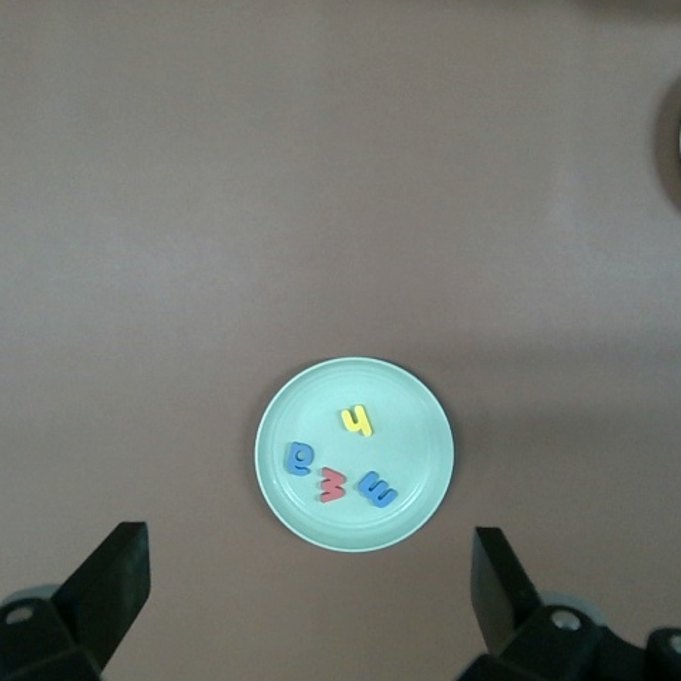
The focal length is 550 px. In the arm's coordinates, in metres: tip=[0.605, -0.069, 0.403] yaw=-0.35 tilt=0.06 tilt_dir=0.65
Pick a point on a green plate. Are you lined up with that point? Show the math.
Green plate: pixel (406, 454)
Spot straight below the gripper: (324, 393)
Error right in the picture ≈ 0.084 m
Error up in the picture ≈ -0.067 m
Picture right, in the arm's axes = (cos(yaw), sin(yaw)) = (cos(-0.35), sin(-0.35)) = (0.939, -0.343)
Picture up, in the arm's axes = (-sin(yaw), cos(yaw)) = (0.343, 0.939)
Move = error right × picture right + error up × picture up = 0.084 × (0.939, -0.343) + (-0.067) × (0.343, 0.939) = (0.056, -0.092) m
Goal = tip + move = (0.605, -0.069) + (0.056, -0.092) = (0.661, -0.161) m
Distance to move = √(0.056² + (-0.092)²) = 0.108 m
Lined up (within 0.02 m)? 0.108 ≥ 0.02, so no
